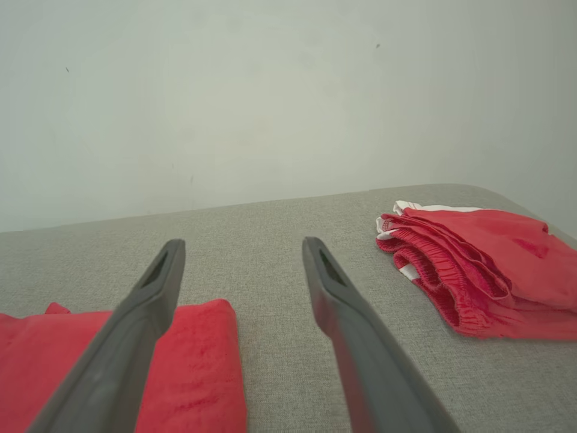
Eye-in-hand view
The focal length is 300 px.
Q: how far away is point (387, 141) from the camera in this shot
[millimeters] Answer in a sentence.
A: Point (387, 141) has a depth from the camera of 632 mm.
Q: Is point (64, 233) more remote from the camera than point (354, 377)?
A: yes
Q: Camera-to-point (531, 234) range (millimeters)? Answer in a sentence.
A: The camera is separated from point (531, 234) by 292 mm.
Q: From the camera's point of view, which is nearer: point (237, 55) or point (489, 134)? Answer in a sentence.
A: In the depth comparison of point (237, 55) and point (489, 134), the closer one is point (237, 55).
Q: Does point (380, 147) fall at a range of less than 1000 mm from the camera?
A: yes
